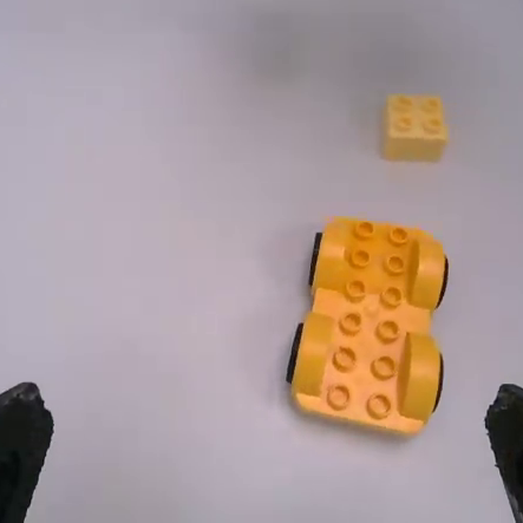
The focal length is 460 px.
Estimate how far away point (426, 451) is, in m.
0.191
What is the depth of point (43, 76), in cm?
32.1
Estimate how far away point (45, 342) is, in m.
0.219
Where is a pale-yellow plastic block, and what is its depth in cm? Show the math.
Location: (414, 130)
Opposite edges: (383, 128), (446, 128)
Size in the image = 446 - 383 = 63 px
Actual size ≈ 3.5 cm
Distance = focal length * actual size / size in the image = 460 * 3.5 / 63 = 25.6 cm
